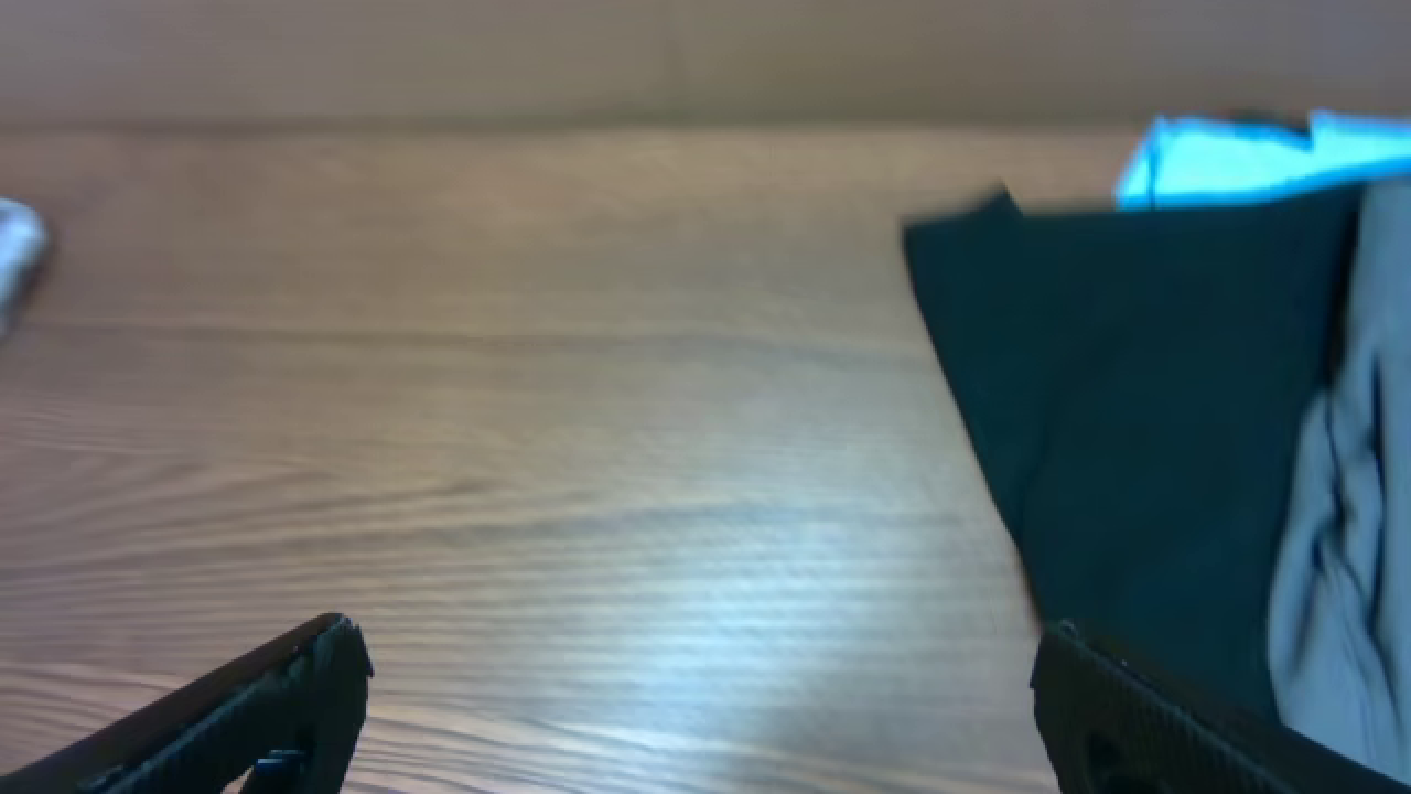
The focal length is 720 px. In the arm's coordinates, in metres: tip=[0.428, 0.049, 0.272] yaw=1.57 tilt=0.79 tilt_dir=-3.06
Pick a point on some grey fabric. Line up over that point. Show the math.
Grey fabric: at (1339, 596)
Going straight down, the gripper lands at: (749, 660)
Gap right in the image: about 0.260 m
Gap up in the image: about 0.026 m
Image right, in the arm's axes = (cos(yaw), sin(yaw)) = (cos(1.57), sin(1.57)) = (0.001, 1.000)
Image up, in the arm's axes = (-sin(yaw), cos(yaw)) = (-1.000, 0.001)
Move = gap right * image right + gap up * image up = 0.260 * (0.001, 1.000) + 0.026 * (-1.000, 0.001) = (-0.026, 0.260) m
Target = tip + move = (0.428, 0.049) + (-0.026, 0.260) = (0.402, 0.309) m
Distance to move = sqrt((-0.026)^2 + 0.260^2) = 0.261 m
Lined up already (within 0.02 m)? 0.261 >= 0.02, so no
